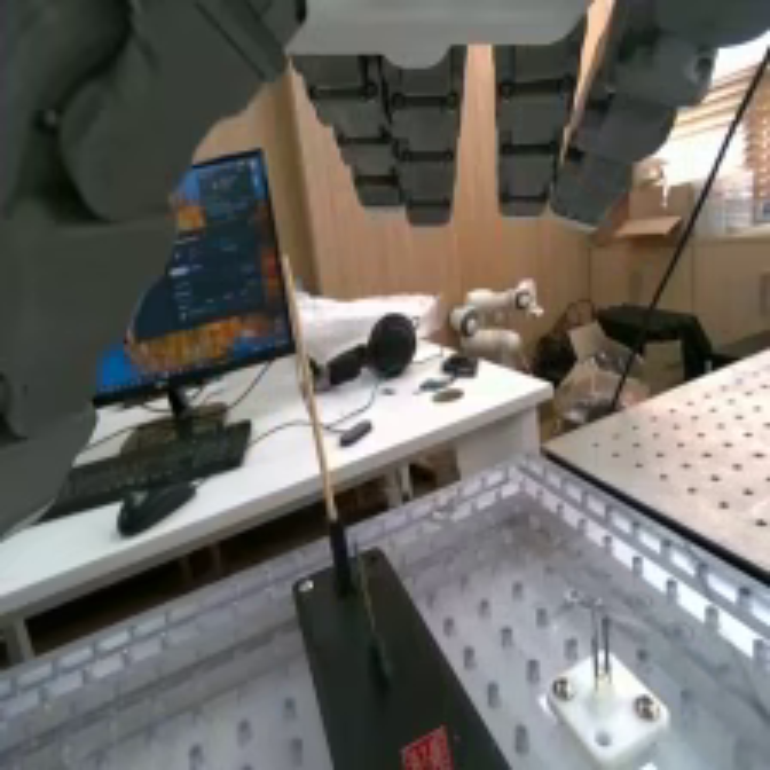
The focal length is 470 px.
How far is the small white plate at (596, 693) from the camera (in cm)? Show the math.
Physical span ≈ 3.9 cm
Endpoints: (561, 716), (630, 672)
Span in pixels = √((630 - 561)² + (716 - 672)²) = 82 px
Distance from the camera = focal length × physical span / span in pixels = 470 × 3.9 / 82 = 22.4 cm
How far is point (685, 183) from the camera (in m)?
2.742
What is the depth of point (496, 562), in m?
0.333
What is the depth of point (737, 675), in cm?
22.6
